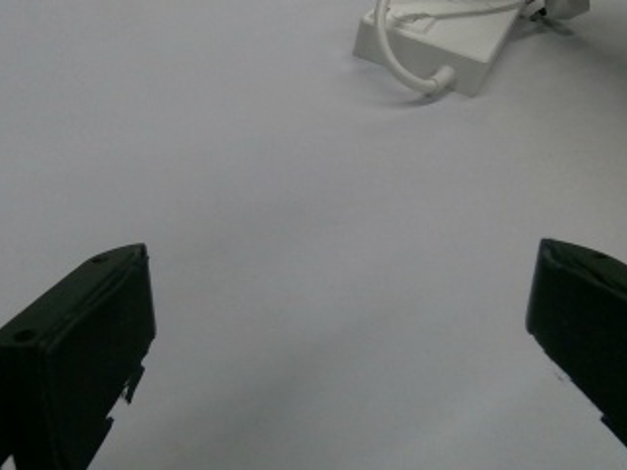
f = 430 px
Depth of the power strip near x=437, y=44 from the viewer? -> Roughly 10.3 inches
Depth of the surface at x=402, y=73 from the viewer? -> Roughly 9.8 inches
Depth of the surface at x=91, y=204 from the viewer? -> Roughly 7.1 inches
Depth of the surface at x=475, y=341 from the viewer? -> Roughly 6.3 inches
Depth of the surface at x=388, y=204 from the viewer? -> Roughly 7.9 inches
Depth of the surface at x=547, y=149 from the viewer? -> Roughly 9.6 inches
